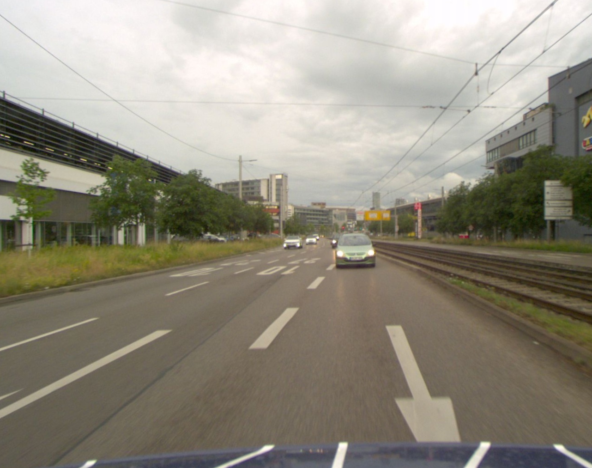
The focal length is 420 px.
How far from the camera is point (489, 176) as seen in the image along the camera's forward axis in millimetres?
59694

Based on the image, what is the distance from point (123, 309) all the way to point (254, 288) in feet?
11.9

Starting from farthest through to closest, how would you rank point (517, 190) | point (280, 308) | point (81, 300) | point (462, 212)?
point (462, 212) > point (517, 190) > point (81, 300) > point (280, 308)

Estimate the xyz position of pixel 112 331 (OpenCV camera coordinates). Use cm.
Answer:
(-324, 177, 809)

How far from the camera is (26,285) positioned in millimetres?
12949

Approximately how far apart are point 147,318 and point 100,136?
1890 inches

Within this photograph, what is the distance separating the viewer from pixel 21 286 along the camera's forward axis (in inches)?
501

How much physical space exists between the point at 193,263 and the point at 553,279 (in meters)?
17.2

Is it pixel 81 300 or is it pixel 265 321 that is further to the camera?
pixel 81 300

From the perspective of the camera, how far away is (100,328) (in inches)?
333

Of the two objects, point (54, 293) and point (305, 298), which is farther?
point (54, 293)

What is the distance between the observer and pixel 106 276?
16.5m

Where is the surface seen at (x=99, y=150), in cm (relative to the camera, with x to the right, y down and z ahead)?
(-2454, -1064, 5726)

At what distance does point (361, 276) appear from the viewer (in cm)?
1548

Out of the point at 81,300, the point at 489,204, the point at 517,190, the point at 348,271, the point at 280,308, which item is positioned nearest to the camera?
the point at 280,308

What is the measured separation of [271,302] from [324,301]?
1307mm

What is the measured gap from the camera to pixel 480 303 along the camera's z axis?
8148 millimetres

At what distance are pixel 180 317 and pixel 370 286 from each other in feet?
19.7

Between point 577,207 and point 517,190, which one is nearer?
point 577,207

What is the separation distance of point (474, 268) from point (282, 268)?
28.8 ft

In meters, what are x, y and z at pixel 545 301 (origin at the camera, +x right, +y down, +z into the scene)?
(6.11, 1.66, 9.57)

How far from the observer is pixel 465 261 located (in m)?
22.0

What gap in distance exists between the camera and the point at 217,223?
38848mm
